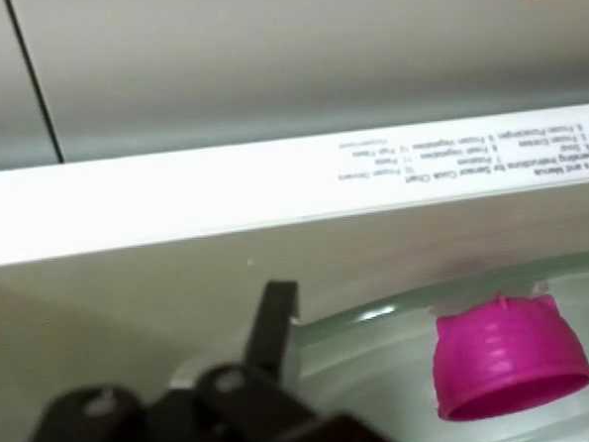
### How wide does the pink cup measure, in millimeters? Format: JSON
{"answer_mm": 53}

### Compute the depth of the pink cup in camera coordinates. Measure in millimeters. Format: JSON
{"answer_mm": 249}

